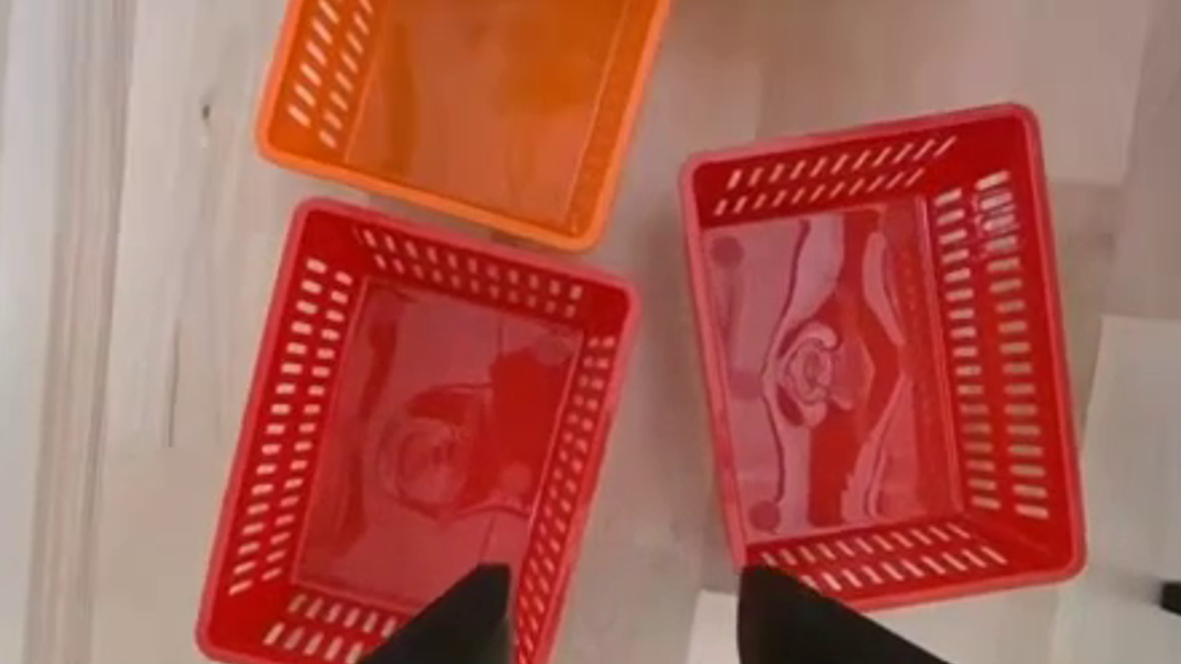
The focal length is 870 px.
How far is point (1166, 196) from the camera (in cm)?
32.9
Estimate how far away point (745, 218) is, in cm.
32.3
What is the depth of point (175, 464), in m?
0.333
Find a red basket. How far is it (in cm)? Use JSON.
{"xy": [871, 231], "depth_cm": 32.7}
